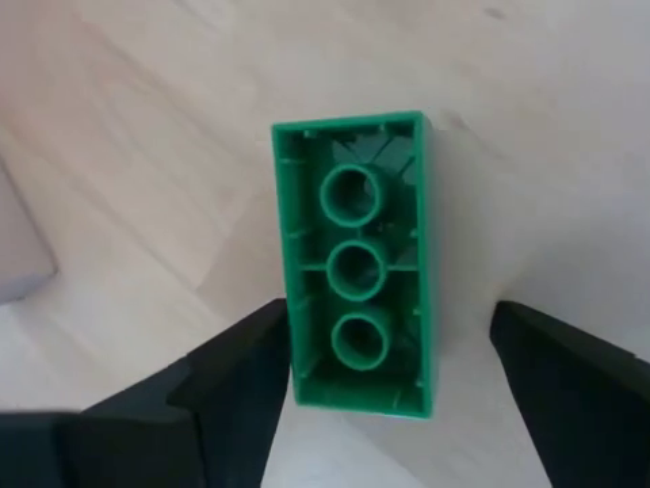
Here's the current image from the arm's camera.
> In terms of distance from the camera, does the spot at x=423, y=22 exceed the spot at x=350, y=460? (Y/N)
N.
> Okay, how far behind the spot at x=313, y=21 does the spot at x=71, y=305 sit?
4.2 cm.
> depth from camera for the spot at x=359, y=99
10.2 cm.
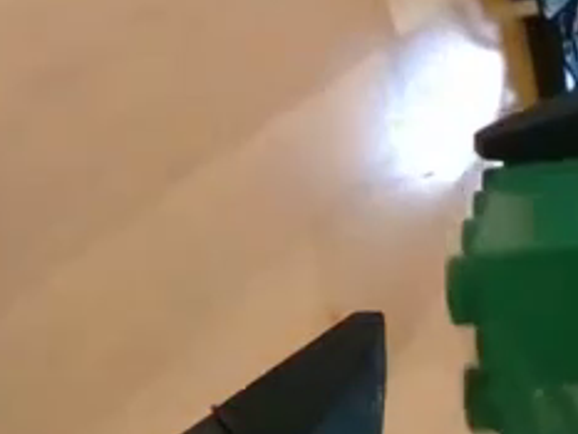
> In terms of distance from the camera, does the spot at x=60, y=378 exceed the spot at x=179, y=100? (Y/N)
N.
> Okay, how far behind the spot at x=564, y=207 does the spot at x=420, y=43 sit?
32.1 cm.
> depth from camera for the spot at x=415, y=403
44.4 cm.
